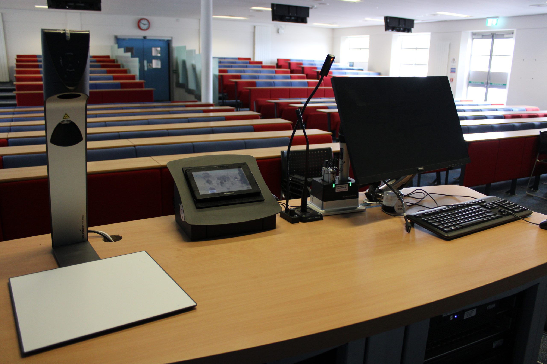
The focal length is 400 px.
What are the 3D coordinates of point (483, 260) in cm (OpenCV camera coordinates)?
(61, 23, 117)

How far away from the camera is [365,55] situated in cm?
1698

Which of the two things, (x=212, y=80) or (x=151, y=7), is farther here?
(x=151, y=7)

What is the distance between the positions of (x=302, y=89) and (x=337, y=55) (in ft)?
31.8

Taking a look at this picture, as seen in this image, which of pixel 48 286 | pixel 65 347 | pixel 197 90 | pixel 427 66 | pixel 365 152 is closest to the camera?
pixel 65 347

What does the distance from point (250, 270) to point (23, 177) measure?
5.35 ft

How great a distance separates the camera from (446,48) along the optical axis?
1288 cm

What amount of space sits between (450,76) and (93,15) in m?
11.7

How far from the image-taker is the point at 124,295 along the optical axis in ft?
3.00

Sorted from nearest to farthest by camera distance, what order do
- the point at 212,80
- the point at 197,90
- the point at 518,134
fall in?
the point at 518,134, the point at 212,80, the point at 197,90

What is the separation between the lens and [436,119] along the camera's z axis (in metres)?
1.57

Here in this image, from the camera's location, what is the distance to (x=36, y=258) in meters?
1.13

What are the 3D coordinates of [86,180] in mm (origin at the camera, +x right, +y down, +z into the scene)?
(-535, -5, 1155)

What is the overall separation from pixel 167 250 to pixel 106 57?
14.1m

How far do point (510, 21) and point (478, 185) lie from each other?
9.21 m

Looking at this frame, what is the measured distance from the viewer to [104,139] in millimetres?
3732

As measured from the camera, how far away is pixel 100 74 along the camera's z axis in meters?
9.91

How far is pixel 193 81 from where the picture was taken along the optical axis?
1030cm

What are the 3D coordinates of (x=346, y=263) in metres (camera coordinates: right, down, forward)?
(0.20, 0.23, 1.14)

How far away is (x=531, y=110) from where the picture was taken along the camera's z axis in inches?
317

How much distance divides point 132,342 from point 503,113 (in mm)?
7699

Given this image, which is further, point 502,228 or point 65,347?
point 502,228

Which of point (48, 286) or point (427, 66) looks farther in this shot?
point (427, 66)
